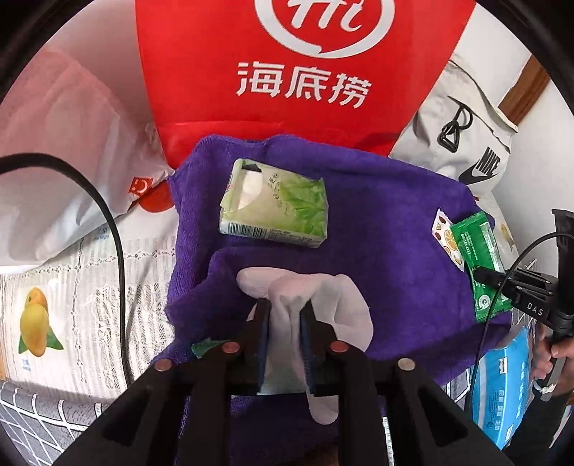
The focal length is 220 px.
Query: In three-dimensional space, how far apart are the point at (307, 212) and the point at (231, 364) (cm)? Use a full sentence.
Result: The distance of the point at (307, 212) from the point at (231, 364) is about 11.2 cm.
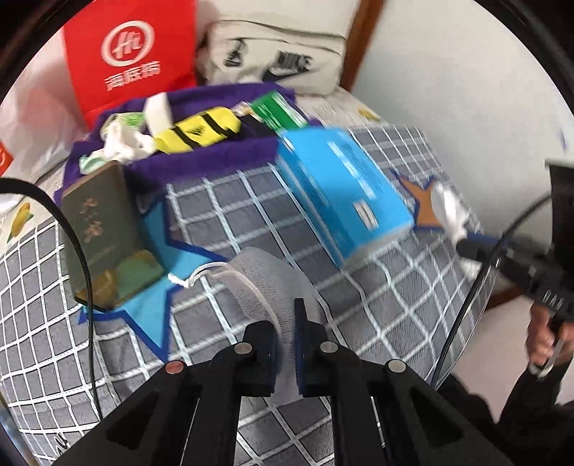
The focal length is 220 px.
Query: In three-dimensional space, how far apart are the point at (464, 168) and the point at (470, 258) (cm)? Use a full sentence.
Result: The distance of the point at (464, 168) from the point at (470, 258) is about 51.5 cm.
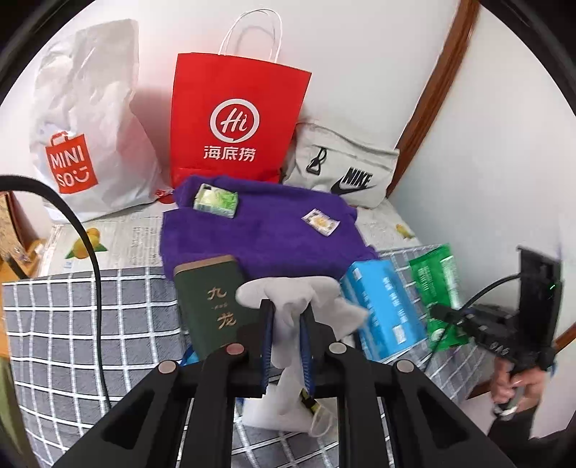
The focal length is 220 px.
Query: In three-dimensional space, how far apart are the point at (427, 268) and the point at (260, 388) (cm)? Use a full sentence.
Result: The distance of the point at (427, 268) from the point at (260, 388) is about 23.0 cm.
